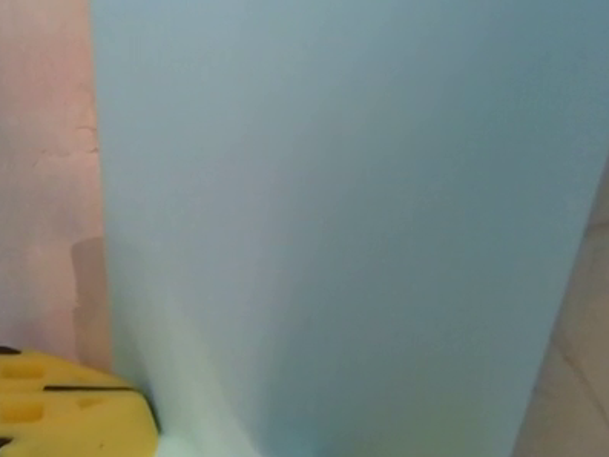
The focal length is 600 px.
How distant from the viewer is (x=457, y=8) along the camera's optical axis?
0.257ft

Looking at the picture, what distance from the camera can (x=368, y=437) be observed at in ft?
0.33

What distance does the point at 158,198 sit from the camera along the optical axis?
116 mm

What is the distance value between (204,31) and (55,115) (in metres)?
0.05

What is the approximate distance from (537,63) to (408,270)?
32 mm

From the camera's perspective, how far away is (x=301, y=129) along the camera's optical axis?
0.09 meters

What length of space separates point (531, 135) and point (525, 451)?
0.04 metres

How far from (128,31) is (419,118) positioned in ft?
0.19

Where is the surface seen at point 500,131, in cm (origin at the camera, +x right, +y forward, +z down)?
(2.4, 7.9, -1.2)

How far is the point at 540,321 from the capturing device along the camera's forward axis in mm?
82

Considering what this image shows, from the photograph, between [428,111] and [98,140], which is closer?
[428,111]

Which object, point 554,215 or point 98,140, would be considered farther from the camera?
point 98,140

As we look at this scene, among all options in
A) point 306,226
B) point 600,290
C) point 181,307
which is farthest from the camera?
point 181,307

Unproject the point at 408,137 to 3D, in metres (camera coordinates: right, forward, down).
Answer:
(0.014, 0.086, -0.012)

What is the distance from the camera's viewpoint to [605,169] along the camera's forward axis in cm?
7.4

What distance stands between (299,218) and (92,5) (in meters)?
0.06

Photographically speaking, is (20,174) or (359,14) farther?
(20,174)

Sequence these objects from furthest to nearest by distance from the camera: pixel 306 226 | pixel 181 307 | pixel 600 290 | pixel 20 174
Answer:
pixel 20 174
pixel 181 307
pixel 306 226
pixel 600 290

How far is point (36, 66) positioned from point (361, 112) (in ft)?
0.25

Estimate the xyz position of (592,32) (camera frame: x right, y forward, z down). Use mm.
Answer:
(31, 72, -21)

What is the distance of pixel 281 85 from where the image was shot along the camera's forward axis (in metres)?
0.09

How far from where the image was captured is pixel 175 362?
4.92 inches

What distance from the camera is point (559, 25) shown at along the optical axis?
0.07 m
